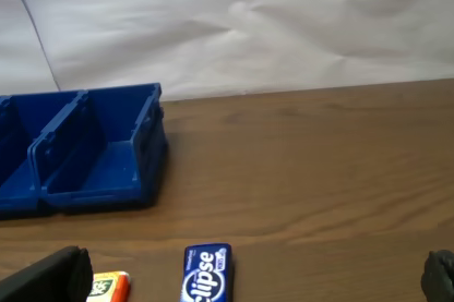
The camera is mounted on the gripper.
Suppose a hand presses on the camera-view right side of the blue pack and shoves it sideways; will the blue pack go toward the gripper or away from the gripper?
=> away from the gripper
Turning the picture 90 degrees anticlockwise into portrait, which half would hold the orange box at [102, 296], the bottom or top?
=> bottom
If you stood where the camera is, facing the same way, which way, left or right, would you turn your head to look straight at the tray at [44, 154]?
=> left
